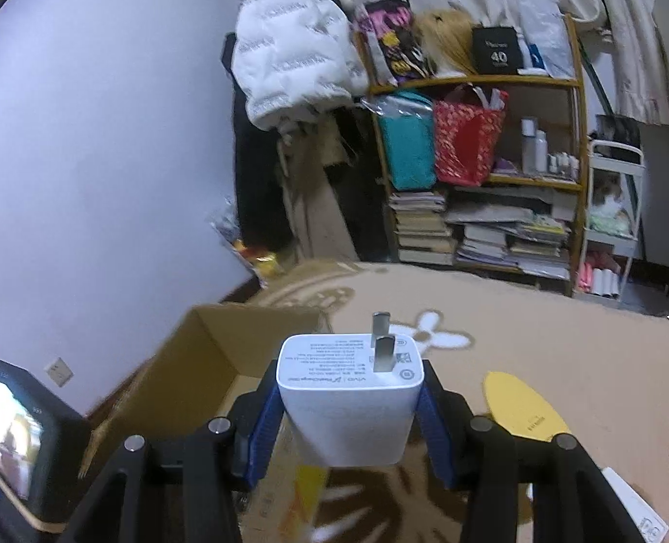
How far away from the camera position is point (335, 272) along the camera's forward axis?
0.529 metres

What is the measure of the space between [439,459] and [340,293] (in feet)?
1.275

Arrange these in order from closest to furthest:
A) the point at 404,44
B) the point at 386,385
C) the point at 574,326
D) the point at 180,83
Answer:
the point at 386,385 < the point at 574,326 < the point at 404,44 < the point at 180,83

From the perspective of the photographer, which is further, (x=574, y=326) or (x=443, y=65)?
(x=443, y=65)

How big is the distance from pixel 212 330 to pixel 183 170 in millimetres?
953

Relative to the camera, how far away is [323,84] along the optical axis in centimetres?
64.9

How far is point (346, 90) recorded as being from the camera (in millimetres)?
712

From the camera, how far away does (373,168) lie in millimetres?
1113

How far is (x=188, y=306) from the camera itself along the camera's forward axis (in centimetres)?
110.7

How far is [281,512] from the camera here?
5.06 inches

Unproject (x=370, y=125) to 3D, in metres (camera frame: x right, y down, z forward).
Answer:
(0.129, -0.561, 1.046)

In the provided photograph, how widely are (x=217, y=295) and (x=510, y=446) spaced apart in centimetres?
127.2

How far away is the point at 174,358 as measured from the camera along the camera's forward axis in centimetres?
23.5

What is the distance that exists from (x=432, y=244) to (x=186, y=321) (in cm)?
91.9

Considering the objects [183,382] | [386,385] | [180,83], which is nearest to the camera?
[386,385]

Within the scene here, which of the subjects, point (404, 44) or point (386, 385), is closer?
point (386, 385)

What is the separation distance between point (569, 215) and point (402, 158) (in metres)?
0.593

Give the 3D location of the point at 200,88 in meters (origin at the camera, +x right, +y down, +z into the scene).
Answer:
(-0.540, -0.740, 0.953)

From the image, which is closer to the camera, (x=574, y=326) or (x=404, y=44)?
(x=574, y=326)

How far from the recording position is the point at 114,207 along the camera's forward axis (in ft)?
2.674

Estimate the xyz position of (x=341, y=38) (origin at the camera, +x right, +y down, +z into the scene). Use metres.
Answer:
(0.009, -0.683, 0.680)

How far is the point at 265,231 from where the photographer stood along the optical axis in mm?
1045

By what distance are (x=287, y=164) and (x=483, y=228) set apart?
2.267ft
